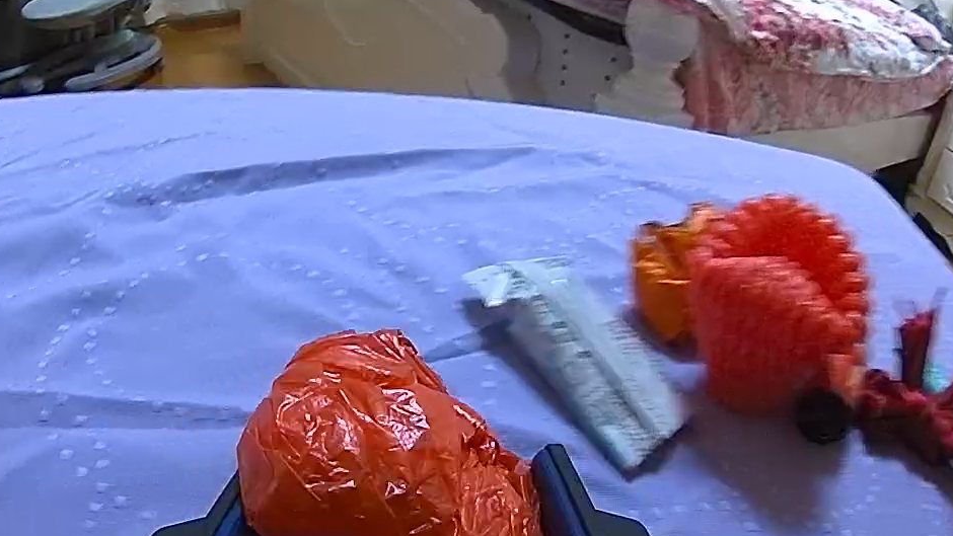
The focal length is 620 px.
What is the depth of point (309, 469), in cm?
9.2
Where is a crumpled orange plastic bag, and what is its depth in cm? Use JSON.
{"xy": [394, 495], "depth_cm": 9.1}
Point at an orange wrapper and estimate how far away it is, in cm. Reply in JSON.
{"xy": [656, 282], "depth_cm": 21.5}
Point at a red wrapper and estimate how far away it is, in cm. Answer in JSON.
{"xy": [922, 402], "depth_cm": 17.2}
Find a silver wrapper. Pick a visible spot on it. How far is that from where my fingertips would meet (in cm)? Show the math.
Where the fingertips would meet: pixel (396, 475), depth ≈ 13.1 cm
Silver wrapper: pixel (571, 360), depth ≈ 19.2 cm
Forward = object depth - fingertip depth = 19.2 - 13.1 = 6.1 cm
Right of the fingertips ≈ 5.5 cm
Down from the fingertips ≈ -2.0 cm
Total distance = √(forward² + right² + down²) = √(6.1² + 5.5² + (-2.0)²) = 8.5 cm
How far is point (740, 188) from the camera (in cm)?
31.9
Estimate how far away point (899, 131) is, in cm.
123.5
